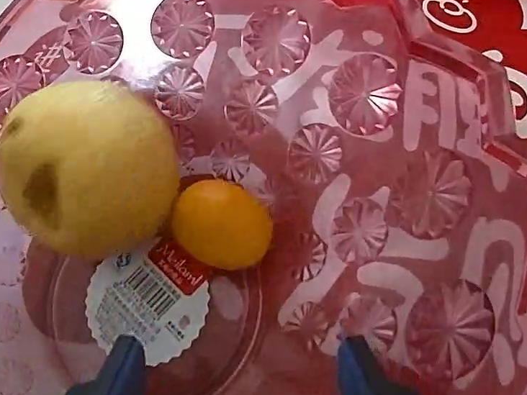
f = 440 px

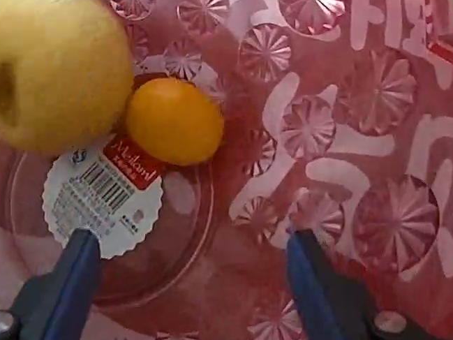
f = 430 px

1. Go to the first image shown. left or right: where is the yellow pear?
left
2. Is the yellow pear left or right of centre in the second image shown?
left
